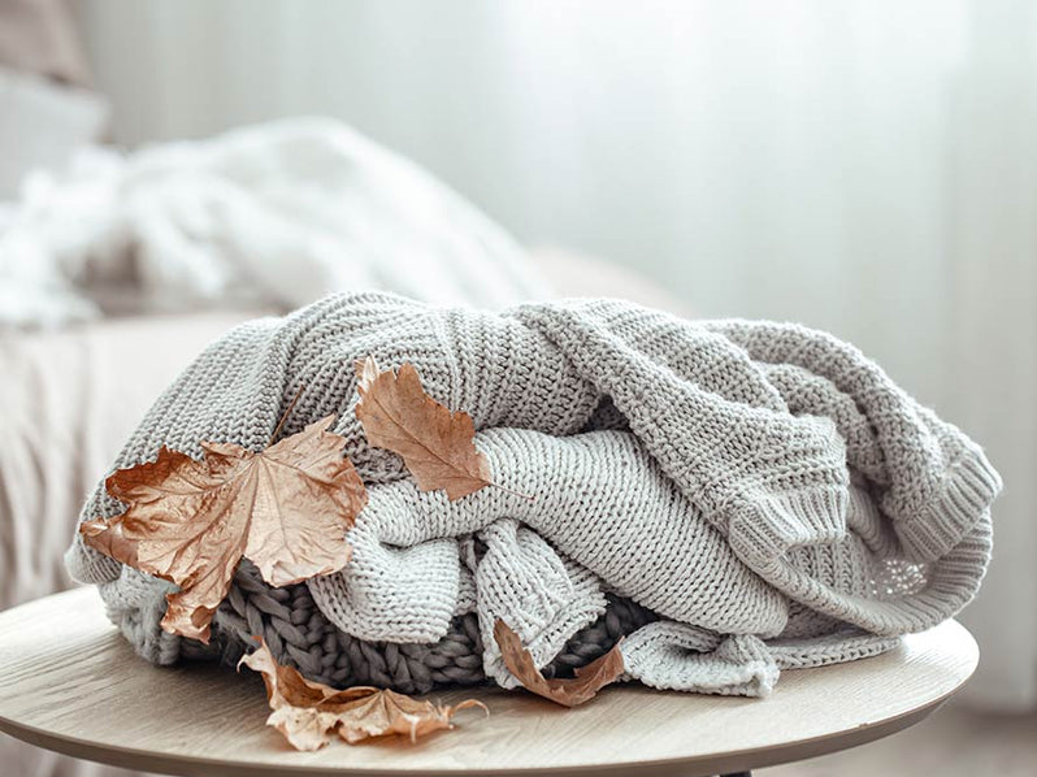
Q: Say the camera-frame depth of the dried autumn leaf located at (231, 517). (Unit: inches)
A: ~42.2 in
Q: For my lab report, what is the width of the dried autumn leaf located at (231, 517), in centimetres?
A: ~13.9 cm
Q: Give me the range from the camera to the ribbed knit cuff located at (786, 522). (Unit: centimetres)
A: ~111.0 cm
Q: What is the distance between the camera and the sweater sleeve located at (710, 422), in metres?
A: ~1.134 m
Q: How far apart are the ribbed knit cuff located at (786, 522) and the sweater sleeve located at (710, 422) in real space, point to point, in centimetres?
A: ~7.0 cm
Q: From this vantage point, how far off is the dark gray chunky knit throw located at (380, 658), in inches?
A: ~43.0 in
